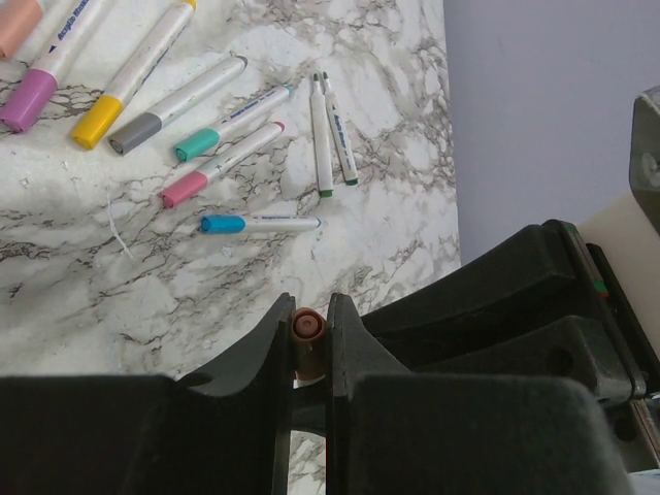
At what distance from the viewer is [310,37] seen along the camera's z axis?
1.214 ft

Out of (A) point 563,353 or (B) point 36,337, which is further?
(B) point 36,337

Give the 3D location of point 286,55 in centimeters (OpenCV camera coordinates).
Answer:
(-4.1, -17.0, 34.5)

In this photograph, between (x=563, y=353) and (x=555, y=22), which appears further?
(x=555, y=22)

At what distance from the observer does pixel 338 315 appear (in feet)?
0.386

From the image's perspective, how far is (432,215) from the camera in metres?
0.605

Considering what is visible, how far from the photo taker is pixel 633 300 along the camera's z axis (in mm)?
124

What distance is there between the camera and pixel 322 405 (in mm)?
142

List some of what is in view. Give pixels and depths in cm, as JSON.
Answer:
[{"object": "brown pen cap", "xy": [306, 328], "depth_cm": 12.2}]

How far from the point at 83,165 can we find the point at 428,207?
18.37 inches

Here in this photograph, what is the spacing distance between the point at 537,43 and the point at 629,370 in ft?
2.104

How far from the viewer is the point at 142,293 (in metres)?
0.247

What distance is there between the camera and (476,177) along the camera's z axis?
691mm

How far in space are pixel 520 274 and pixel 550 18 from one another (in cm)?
62.8

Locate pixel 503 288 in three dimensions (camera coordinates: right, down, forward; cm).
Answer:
(5.5, 1.1, 13.0)

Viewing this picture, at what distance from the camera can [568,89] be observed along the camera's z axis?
590mm

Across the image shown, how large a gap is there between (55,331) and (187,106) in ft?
0.504
